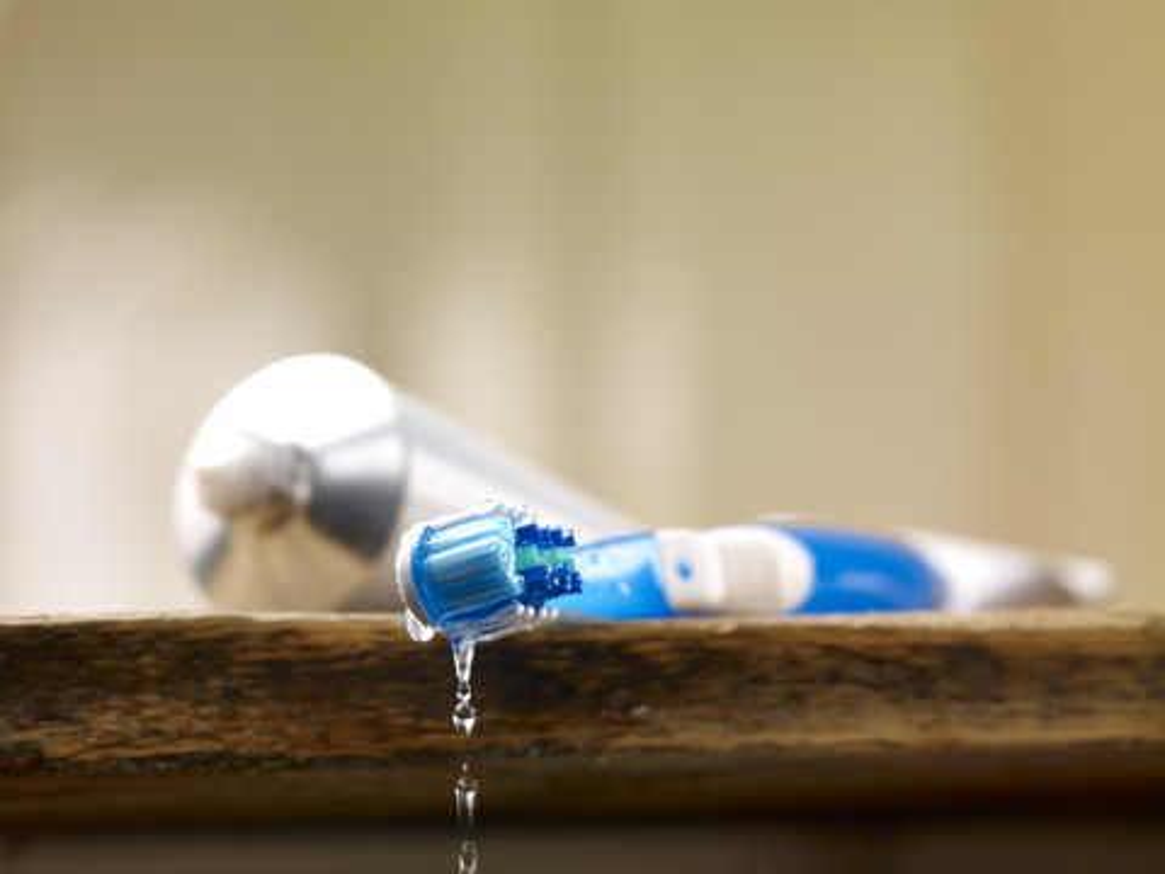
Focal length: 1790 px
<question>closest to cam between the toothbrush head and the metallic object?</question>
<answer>the toothbrush head</answer>
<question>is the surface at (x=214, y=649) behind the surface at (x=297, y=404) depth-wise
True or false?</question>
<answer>false</answer>
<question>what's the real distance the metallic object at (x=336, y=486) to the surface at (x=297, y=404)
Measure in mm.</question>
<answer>20mm</answer>
